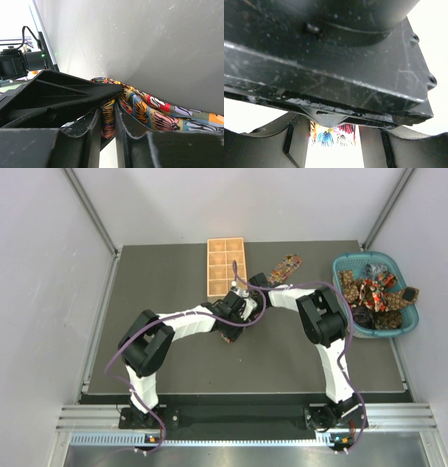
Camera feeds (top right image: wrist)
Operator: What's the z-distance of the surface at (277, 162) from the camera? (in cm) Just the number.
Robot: 6
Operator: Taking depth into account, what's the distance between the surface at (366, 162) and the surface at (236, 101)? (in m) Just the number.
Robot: 0.14
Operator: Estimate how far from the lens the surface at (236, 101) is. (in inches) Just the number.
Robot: 6
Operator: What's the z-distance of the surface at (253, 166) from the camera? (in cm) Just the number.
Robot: 5
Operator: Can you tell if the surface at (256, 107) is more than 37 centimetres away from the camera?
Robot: no
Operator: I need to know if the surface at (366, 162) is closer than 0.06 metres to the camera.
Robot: no
